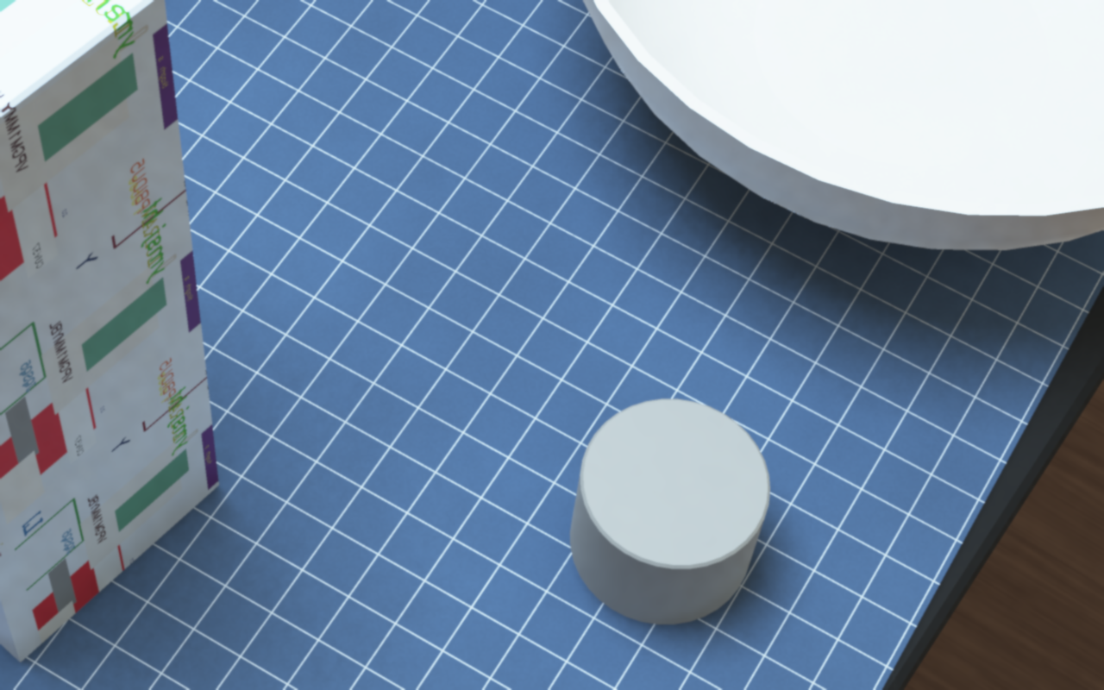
The cylinder @ (668, 511) and the point at (670, 103) are 0.092m apart.
From where the picture was taken, the point at (930, 404) is about 0.561m away.
Looking through the camera, the point at (670, 103) is about 0.526m away.
The vector from the point at (745, 21) to the point at (191, 197) has a length of 0.150m.
By my estimate, the cylinder @ (668, 511) is 0.507m from the camera.
In camera coordinates, the point at (745, 21) has a depth of 0.610m.
Of the two, the point at (957, 216) and the point at (5, 217), the farther is the point at (957, 216).
The real-world distance between the point at (324, 398) and the point at (930, 404) is approximately 0.143m.
